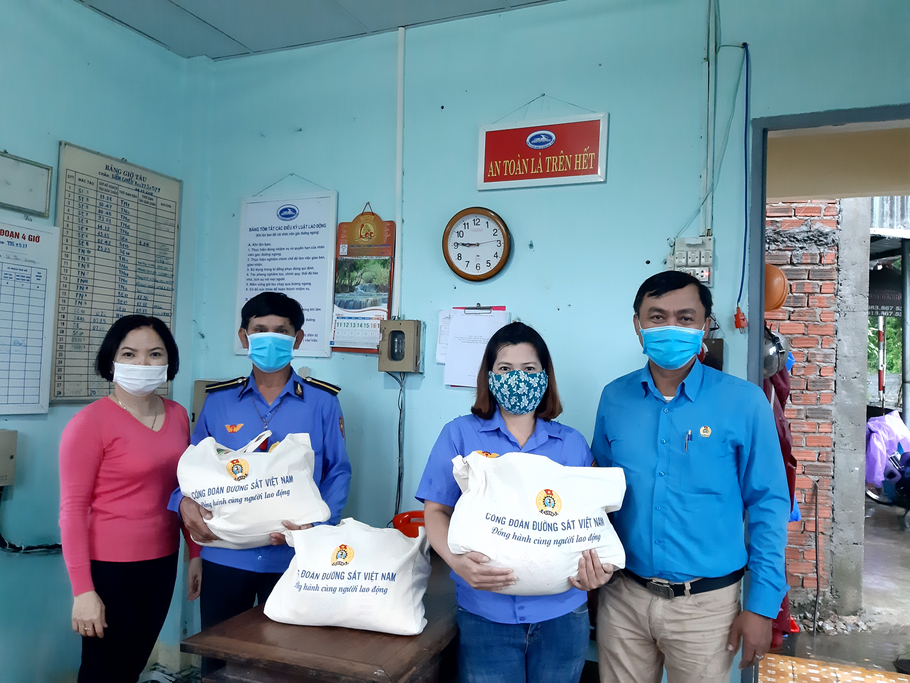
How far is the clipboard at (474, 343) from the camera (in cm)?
272.3
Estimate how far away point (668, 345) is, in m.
1.570
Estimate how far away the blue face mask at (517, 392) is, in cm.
181.0
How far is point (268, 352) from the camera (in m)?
1.967
